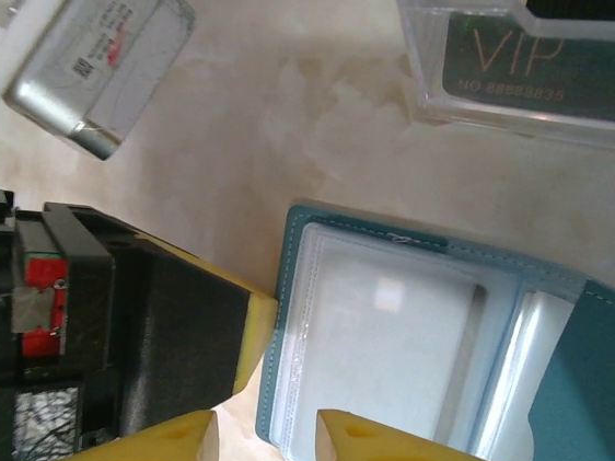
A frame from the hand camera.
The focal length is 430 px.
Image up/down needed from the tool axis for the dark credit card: Up
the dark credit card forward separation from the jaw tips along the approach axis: 5.7 centimeters
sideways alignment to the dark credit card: 7.3 centimeters right
